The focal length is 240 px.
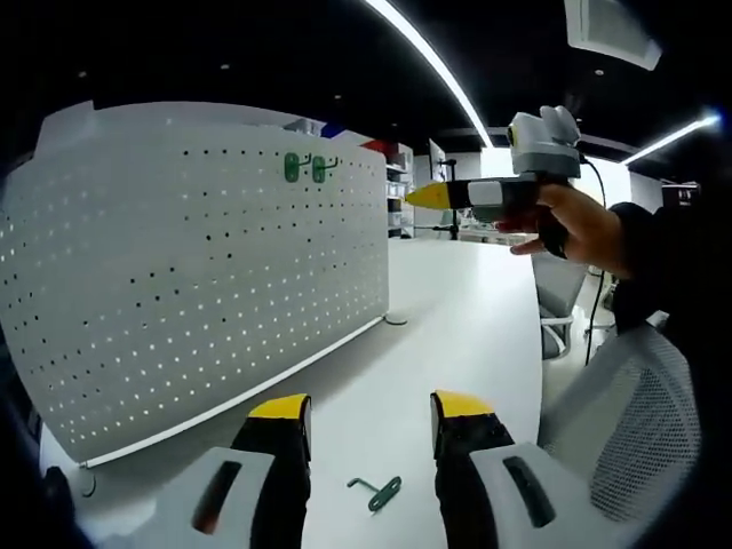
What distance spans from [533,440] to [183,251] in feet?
1.51

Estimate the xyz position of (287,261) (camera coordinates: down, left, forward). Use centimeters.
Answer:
(-2.9, 11.5, 33.1)

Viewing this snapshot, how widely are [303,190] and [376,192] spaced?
0.19m

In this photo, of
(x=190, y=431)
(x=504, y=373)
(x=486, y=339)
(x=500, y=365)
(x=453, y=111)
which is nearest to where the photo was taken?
(x=190, y=431)

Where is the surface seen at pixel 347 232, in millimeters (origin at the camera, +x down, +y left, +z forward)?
(-86, 38, 421)

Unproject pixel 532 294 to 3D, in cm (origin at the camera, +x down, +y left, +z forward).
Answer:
(4.2, -52.9, 65.5)

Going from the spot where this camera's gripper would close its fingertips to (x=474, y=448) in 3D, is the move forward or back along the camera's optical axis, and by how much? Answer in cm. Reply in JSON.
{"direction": "back", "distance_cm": 6.7}

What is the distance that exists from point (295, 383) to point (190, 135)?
0.37 meters

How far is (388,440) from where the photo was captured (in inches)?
9.24

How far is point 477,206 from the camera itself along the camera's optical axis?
0.643 ft

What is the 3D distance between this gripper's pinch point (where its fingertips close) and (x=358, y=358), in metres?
0.29

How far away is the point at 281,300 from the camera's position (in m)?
0.33

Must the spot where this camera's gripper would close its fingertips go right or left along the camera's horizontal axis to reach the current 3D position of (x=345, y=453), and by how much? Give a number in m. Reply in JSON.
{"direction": "left", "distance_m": 0.023}

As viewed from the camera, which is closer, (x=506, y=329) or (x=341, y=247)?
(x=341, y=247)

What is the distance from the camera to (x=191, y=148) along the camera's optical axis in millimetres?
186

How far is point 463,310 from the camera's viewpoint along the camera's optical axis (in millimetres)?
583

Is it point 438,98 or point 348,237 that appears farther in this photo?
point 438,98

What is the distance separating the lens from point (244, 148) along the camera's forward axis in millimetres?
240

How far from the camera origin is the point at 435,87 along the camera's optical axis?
2.65m

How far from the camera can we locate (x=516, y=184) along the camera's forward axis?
0.17 m

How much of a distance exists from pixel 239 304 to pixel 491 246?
1.76 m

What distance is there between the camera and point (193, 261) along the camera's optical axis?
221mm

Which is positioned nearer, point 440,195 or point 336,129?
point 440,195

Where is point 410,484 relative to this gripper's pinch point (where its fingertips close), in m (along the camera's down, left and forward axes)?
(0.150, -0.043, 0.050)

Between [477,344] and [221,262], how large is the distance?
1.464 ft

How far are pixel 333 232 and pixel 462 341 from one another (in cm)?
31.7

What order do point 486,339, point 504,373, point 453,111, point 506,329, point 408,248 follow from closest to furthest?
1. point 504,373
2. point 486,339
3. point 506,329
4. point 408,248
5. point 453,111
